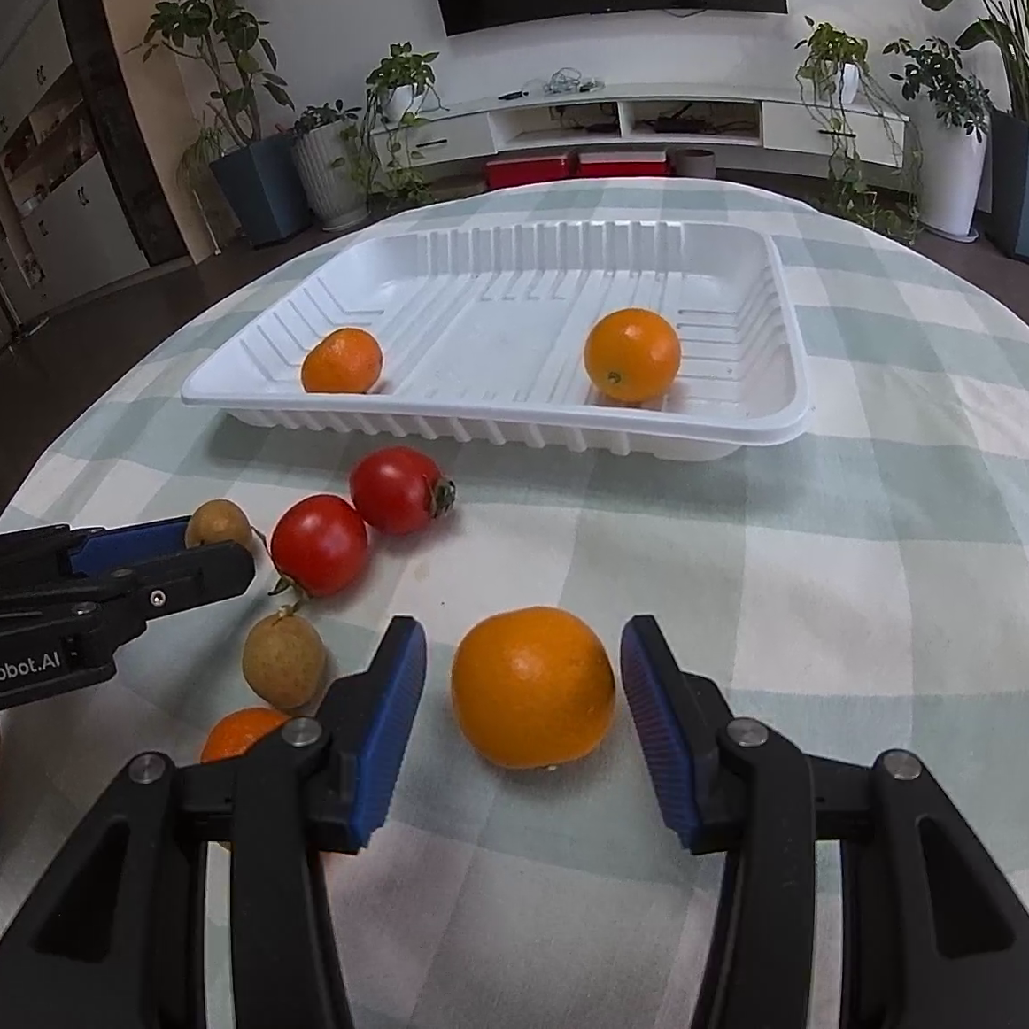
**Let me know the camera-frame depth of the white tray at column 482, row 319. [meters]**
0.282 meters.

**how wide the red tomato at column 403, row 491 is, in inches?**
1.1 inches.

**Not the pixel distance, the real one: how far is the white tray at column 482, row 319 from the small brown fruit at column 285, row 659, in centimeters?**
20.8 centimeters.

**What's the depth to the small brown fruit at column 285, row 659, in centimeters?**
13.2 centimeters.

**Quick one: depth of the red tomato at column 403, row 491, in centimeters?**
16.7 centimeters.

